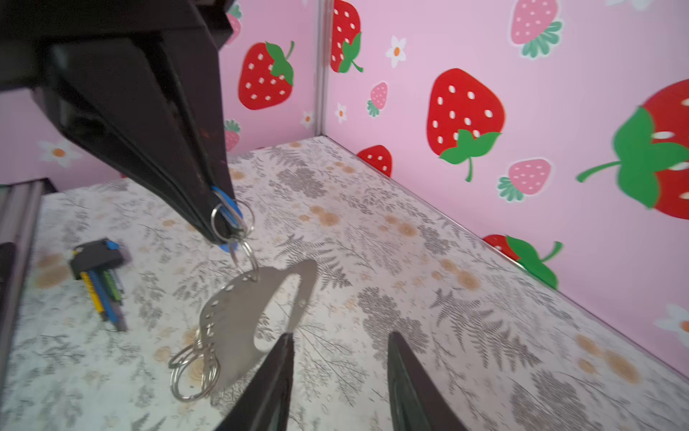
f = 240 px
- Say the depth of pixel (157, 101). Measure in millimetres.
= 82
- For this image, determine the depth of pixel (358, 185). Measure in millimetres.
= 646
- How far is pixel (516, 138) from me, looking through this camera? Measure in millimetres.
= 451
